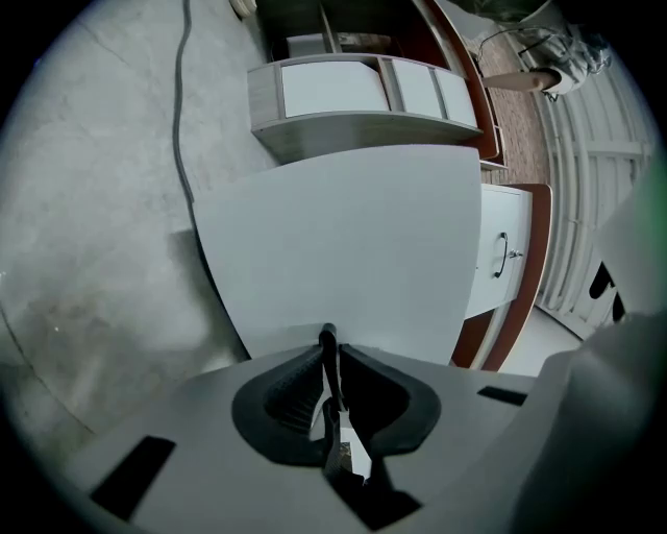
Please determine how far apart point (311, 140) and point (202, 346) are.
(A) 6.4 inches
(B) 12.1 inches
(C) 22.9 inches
(C)
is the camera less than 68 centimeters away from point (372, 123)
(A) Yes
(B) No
(A)
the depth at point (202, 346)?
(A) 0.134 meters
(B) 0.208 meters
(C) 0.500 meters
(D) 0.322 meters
(A)
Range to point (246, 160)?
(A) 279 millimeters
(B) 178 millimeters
(A)
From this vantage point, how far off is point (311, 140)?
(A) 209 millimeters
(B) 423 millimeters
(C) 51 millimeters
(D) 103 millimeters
(B)
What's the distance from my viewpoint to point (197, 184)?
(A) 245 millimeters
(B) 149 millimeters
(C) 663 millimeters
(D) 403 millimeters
(B)
